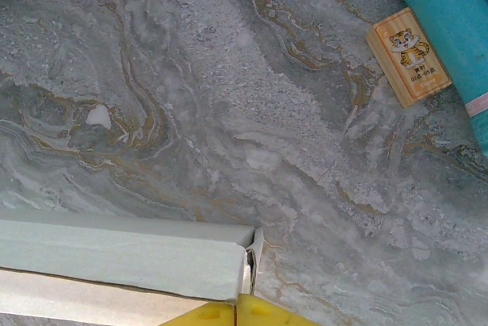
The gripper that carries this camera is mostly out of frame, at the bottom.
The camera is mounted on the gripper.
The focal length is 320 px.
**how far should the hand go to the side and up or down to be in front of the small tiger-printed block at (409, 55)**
right by 11.9 cm; up by 6.7 cm

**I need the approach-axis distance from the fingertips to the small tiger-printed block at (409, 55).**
approx. 15.8 cm

